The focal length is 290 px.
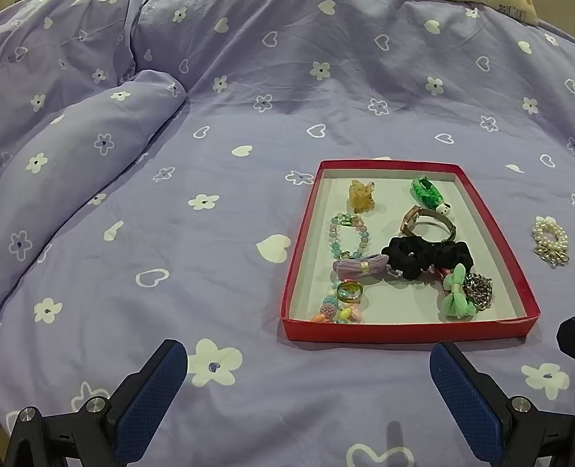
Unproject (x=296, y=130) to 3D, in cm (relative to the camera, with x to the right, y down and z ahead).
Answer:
(1.5, -19.8, 53.3)

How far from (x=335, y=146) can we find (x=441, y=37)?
37.7 centimetres

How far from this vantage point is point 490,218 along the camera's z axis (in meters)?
0.267

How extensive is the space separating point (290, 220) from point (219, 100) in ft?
1.415

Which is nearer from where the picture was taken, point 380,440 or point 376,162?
point 380,440

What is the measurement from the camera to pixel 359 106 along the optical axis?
53.0cm

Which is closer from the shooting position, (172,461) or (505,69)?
(172,461)

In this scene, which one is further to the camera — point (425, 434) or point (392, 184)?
point (392, 184)

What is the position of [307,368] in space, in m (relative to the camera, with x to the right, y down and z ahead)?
(0.013, 0.094, 0.188)

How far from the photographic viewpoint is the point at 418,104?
515mm

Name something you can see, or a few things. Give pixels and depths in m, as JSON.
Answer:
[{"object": "purple duvet", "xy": [274, 91], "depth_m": 0.568}, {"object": "red tray", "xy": [409, 329], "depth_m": 0.184}]

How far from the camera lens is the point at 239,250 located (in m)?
0.309

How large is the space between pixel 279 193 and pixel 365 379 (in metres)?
0.280

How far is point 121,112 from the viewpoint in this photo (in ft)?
1.623

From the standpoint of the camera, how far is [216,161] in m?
0.491

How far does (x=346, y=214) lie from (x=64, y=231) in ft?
1.436

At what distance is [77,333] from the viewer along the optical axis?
0.226 metres

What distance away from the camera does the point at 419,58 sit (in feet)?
1.604
